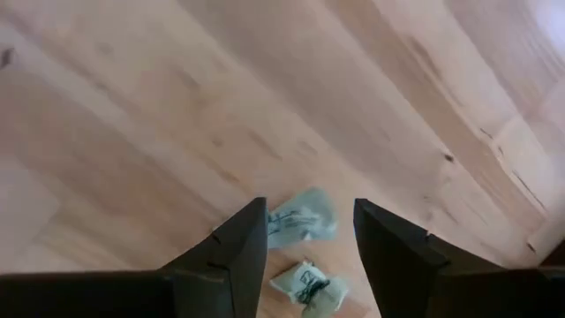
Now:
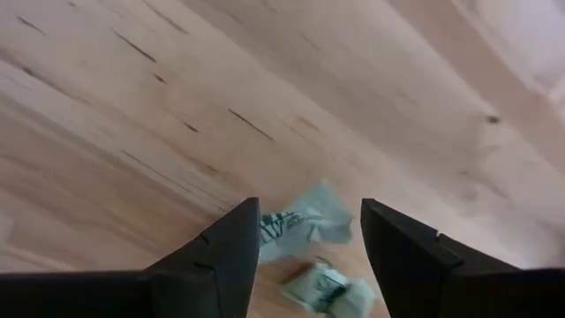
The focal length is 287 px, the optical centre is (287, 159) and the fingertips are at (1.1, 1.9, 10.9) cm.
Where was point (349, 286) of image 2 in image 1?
[327, 282]
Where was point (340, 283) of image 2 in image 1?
[320, 278]
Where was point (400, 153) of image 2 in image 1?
[375, 175]
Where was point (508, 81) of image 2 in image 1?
[461, 130]
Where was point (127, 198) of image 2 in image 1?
[155, 193]
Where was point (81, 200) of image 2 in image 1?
[117, 191]
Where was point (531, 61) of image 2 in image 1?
[478, 118]
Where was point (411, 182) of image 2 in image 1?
[383, 199]
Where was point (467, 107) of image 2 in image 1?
[429, 146]
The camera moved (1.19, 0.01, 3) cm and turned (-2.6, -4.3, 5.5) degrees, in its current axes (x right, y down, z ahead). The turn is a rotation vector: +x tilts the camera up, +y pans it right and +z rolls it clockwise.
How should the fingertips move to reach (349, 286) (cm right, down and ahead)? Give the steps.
Match in image 1: (327, 282)
Lens distortion: small
Corrected for the turn = (327, 282) rotated by (2.6, 4.3, -5.5) degrees = (359, 263)
Disparity in y = 263 - 286 = -23 px
Pixels from centre = 263 - 159 = 104 px
Depth = (focal length * move down - pixels from centre * move ahead) / disparity = (287 * 0.01 - 104 * 3) / (-23) = (2.87 - 312) / (-23) = -309.13 / (-23) = 13.4 cm
Right of the camera = (x - centre x) * depth / focal length = (349 - 287) * 13.4 / 287 = 2.9 cm
Down from the camera = (y - centre y) * depth / focal length = (286 - 159) * 13.4 / 287 = 5.9 cm
Offset = (right, down, depth) - fingertips = (2.9, 5.9, 13.4) - (1.1, 1.9, 10.9) = (1.8, 4.0, 2.5) cm
Between the fingers? no
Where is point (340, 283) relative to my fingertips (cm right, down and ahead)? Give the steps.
Match in image 1: (320, 278)
Lens distortion: small
Corrected for the turn = (320, 278) rotated by (2.6, 4.3, -5.5) degrees = (352, 260)
Disparity in y = 260 - 283 = -23 px
Pixels from centre = 260 - 159 = 101 px
Depth = (focal length * move down - pixels from centre * move ahead) / disparity = (287 * 0.01 - 101 * 3) / (-23) = (2.87 - 303) / (-23) = -300.13 / (-23) = 13.0 cm
Right of the camera = (x - centre x) * depth / focal length = (340 - 287) * 13.0 / 287 = 2.4 cm
Down from the camera = (y - centre y) * depth / focal length = (283 - 159) * 13.0 / 287 = 5.6 cm
Offset = (right, down, depth) - fingertips = (2.4, 5.6, 13.0) - (1.1, 1.9, 10.9) = (1.3, 3.7, 2.1) cm
Between the fingers? no
